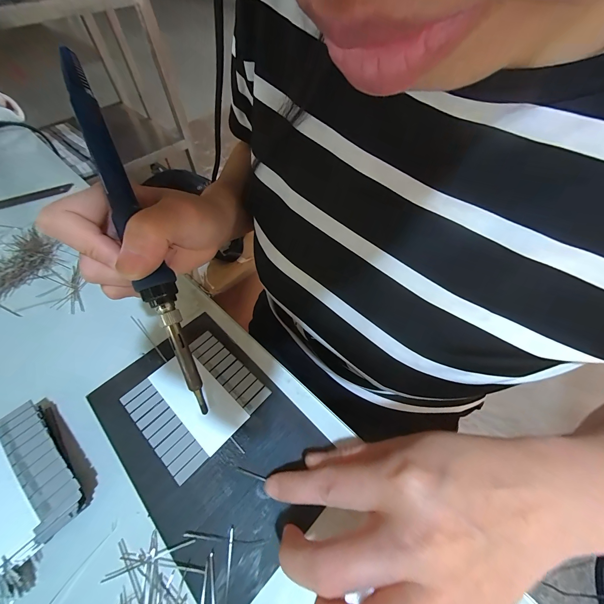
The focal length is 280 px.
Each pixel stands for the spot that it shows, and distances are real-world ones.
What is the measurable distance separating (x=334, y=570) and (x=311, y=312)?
30.1cm

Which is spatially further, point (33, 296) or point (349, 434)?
point (33, 296)

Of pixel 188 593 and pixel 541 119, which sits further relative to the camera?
pixel 188 593

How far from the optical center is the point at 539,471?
142 mm

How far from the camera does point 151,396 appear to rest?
0.21m

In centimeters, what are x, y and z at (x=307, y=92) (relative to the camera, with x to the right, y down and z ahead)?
(0.4, -13.3, 18.1)

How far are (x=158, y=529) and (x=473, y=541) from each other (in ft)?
0.55

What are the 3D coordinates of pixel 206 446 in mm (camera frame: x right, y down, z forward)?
(-64, 97, 191)

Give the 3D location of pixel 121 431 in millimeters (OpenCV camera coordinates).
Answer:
(-126, 91, 198)

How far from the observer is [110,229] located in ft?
0.55

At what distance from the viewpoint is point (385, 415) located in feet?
1.25

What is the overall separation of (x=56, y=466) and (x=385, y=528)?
0.19 m

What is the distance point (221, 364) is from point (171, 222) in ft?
0.38

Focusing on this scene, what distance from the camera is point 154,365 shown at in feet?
0.74

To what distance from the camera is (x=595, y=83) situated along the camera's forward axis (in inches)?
4.45

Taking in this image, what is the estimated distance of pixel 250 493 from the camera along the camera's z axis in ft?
0.58

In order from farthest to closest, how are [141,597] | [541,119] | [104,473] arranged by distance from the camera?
[104,473] → [141,597] → [541,119]

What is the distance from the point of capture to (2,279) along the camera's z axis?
27.5cm

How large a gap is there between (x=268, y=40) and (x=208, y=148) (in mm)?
1909

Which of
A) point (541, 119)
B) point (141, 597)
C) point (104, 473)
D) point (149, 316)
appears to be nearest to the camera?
point (541, 119)

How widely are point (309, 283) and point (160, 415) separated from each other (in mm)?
147

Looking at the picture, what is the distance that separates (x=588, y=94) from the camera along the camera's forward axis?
0.12 metres

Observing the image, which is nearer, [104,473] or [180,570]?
[180,570]
